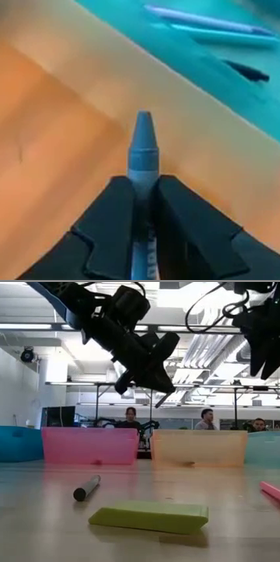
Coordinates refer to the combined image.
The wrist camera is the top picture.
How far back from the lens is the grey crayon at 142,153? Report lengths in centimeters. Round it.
10 cm

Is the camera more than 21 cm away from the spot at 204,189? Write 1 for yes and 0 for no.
1

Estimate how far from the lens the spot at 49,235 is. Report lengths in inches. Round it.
10 in

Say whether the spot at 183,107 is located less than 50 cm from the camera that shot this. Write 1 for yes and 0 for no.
1

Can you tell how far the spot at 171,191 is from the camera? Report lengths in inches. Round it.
4 in

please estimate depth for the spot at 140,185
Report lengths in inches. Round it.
4 in

